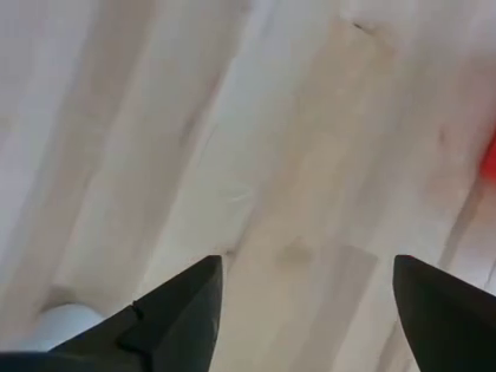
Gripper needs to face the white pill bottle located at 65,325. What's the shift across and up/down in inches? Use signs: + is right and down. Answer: [-4.7, +2.6]
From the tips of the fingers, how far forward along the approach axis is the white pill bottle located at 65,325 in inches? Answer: 2.5
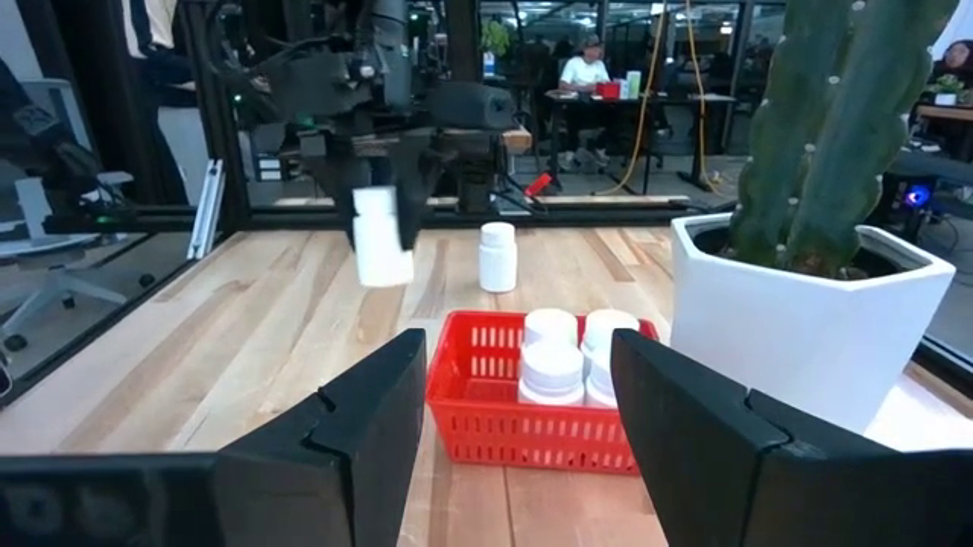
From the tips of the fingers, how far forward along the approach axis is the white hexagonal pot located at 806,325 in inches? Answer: 5.0
